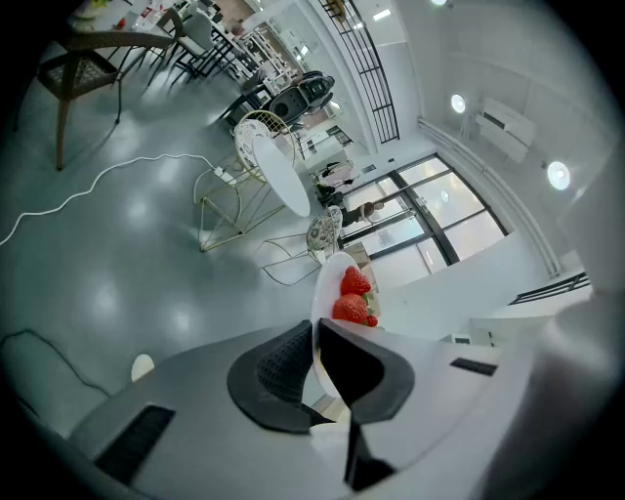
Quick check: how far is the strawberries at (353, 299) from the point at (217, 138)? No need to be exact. 2.1 m
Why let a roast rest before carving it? Resting lets the juices settle back into the meat so fewer run out when it's cut.
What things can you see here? A black gripper, strawberries on a white plate, chairs, a small round table, a white cable, windows and ceiling lights.
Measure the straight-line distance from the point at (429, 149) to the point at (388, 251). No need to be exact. 4.2 m
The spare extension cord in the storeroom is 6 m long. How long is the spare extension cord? 6 m
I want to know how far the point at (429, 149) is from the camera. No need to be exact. 3.9 m
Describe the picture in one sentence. A fisheye wrist view shows a dark gripper in front of a white dish of red fruit, with a bright room full of furniture behind it.
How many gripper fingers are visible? Two
